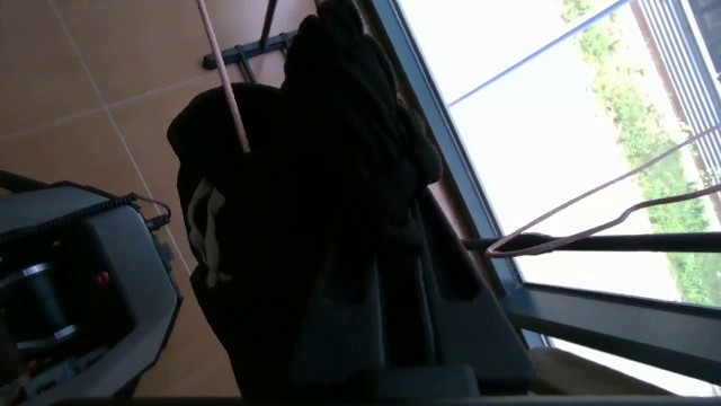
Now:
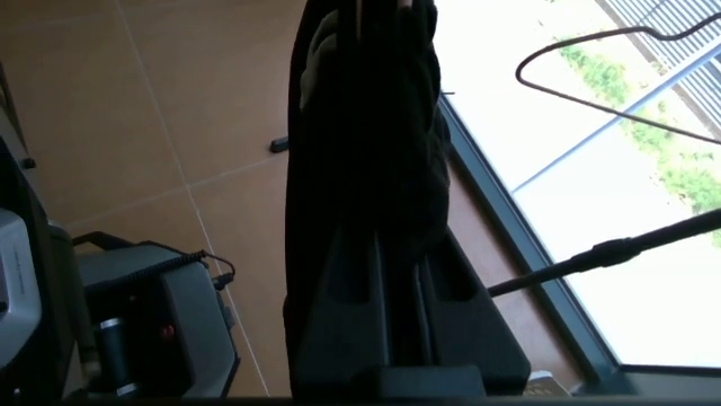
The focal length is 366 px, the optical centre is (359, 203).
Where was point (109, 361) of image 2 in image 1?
[41, 306]
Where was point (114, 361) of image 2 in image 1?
[46, 306]
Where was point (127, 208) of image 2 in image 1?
[33, 131]
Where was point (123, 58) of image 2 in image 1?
out of view
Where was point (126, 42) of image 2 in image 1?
out of view
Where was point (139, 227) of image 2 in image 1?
[51, 154]
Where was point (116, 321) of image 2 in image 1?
[42, 267]
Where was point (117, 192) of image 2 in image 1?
[15, 111]
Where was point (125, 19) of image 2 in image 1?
out of view
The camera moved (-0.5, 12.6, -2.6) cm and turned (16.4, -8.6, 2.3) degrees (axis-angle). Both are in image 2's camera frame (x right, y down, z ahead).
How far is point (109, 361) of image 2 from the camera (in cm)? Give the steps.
Same point in image 1: (41, 306)
Lens distortion: small
Without the rotation = (41, 306) rotated by (-16.4, 8.6, -2.3) degrees = (101, 425)
Shift in y = 425 - 361 = 64 px
Pixels from centre = 425 - 203 = 222 px
Depth = (focal length · move down - pixels from centre · move ahead) / shift = (366 · 12.6 - 222 · (-2.6)) / 64 = (4611.6 - (-577.2)) / 64 = 5188.8 / 64 = 81.1 cm
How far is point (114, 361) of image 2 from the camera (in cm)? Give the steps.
Same point in image 1: (46, 306)
Lens distortion: small
Without the rotation = (46, 306) rotated by (-16.4, 8.6, -2.3) degrees = (105, 425)
Shift in y = 425 - 361 = 64 px
Pixels from centre = 425 - 203 = 222 px
Depth = (focal length · move down - pixels from centre · move ahead) / shift = (366 · 12.6 - 222 · (-2.6)) / 64 = (4611.6 - (-577.2)) / 64 = 5188.8 / 64 = 81.1 cm
